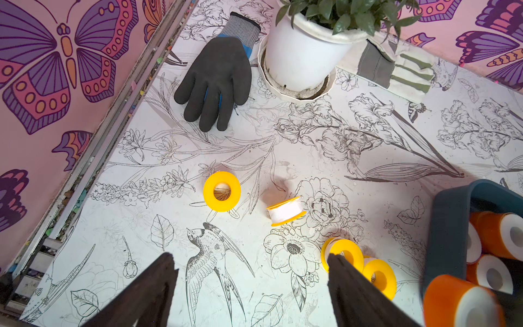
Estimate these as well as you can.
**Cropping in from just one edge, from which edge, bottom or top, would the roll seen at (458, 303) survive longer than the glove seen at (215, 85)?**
Top.

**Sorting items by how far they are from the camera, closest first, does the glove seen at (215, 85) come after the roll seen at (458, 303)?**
Yes.

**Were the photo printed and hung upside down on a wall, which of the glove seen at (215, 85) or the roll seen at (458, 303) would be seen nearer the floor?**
The glove.

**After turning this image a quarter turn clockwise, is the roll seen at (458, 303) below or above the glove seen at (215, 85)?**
Below.

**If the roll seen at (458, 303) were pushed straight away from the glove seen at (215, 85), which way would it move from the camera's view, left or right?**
Right.

